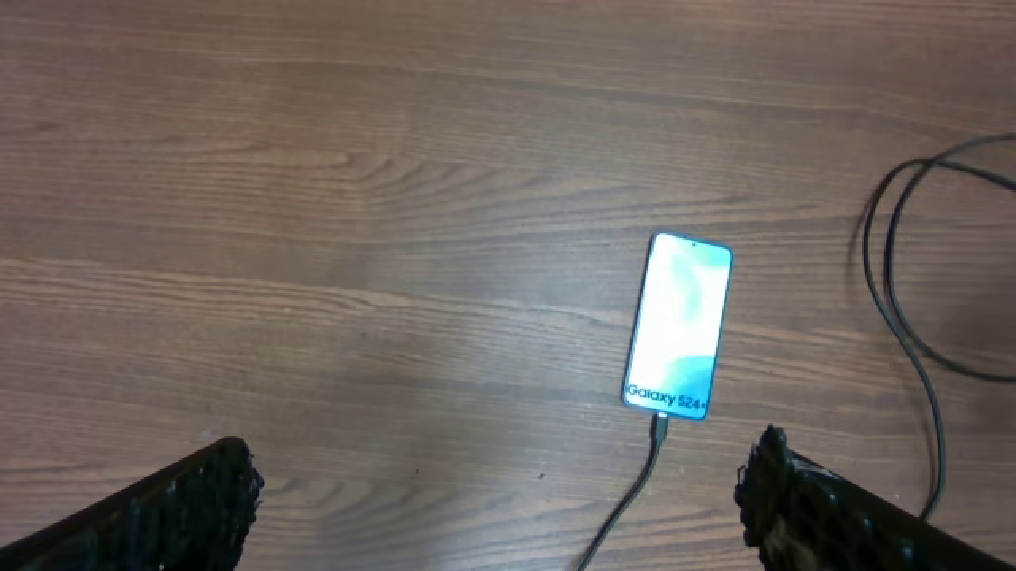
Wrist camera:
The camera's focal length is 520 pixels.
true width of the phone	2.9 inches
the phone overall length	6.2 inches
